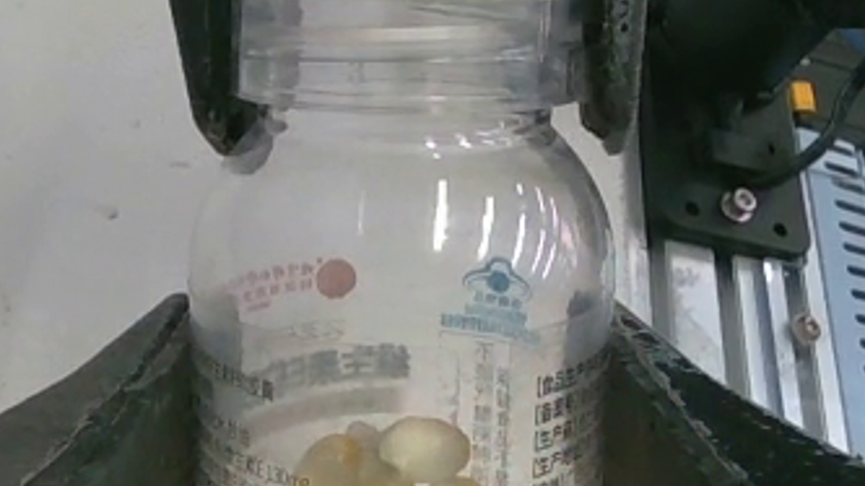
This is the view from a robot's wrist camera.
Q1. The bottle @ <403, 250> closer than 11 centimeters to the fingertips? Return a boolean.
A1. True

